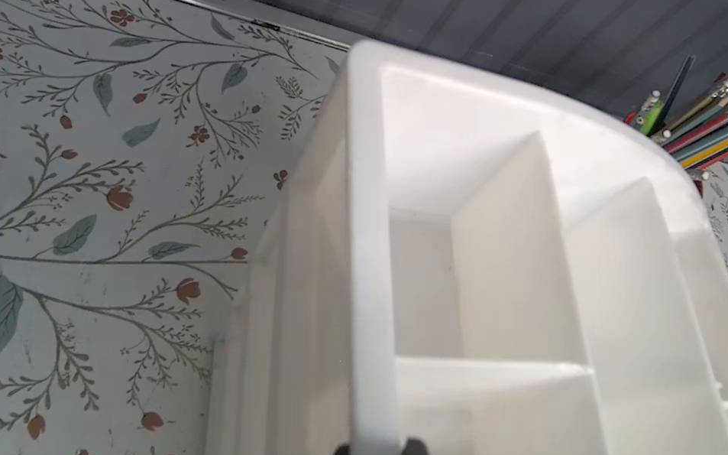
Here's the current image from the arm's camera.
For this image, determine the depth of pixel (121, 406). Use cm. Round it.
31 centimeters
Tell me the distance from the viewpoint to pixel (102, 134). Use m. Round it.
0.36 meters
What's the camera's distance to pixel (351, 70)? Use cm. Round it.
13 centimeters
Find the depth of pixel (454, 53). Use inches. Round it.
22 inches
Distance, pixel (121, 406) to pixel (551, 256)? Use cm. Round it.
26 centimeters
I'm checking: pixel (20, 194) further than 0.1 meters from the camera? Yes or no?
yes
